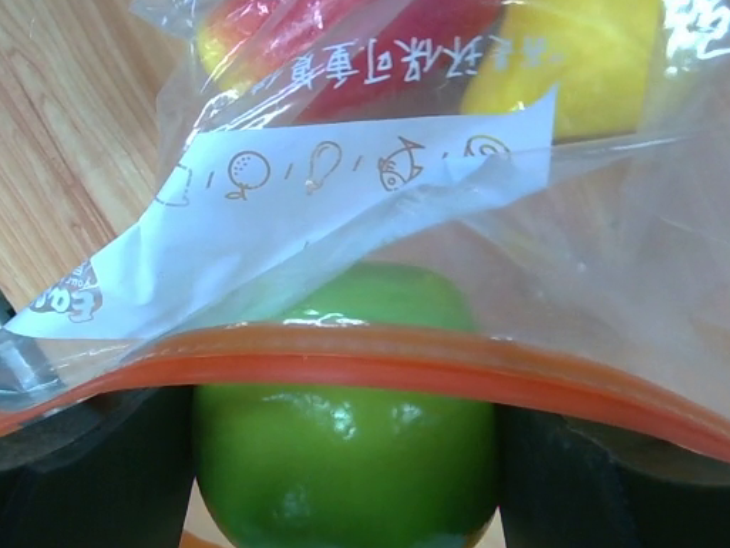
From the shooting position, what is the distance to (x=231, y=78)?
0.217 metres

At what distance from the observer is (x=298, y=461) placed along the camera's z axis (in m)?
0.104

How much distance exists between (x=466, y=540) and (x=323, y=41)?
18.1 centimetres

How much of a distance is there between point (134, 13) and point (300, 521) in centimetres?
24.4

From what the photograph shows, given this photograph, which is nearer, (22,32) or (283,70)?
(283,70)

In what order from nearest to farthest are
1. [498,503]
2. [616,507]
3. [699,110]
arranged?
[616,507] → [498,503] → [699,110]

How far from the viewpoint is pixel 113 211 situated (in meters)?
0.271

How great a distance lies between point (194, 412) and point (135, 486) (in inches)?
0.99

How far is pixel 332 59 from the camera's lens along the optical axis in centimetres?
21.5

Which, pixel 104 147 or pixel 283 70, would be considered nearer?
pixel 283 70

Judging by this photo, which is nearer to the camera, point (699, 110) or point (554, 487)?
point (554, 487)

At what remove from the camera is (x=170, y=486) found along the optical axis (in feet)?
0.373

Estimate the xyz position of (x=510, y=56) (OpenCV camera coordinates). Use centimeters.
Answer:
(5.9, -8.8, 22.4)

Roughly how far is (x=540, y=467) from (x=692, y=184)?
217 millimetres

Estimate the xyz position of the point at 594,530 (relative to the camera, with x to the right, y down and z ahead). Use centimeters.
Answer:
(3.1, 3.5, 7.4)

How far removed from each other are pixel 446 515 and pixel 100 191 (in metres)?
0.235

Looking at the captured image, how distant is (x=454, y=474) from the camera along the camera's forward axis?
0.108 m

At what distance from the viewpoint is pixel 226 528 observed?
0.114 m

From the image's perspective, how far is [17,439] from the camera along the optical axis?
8.3 cm

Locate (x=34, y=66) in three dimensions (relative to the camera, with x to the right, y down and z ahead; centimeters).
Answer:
(-15.6, -9.8, 26.3)

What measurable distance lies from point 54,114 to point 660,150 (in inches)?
11.27

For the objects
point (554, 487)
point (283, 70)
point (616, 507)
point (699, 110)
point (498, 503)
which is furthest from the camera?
point (699, 110)

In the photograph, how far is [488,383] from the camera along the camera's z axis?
0.339ft
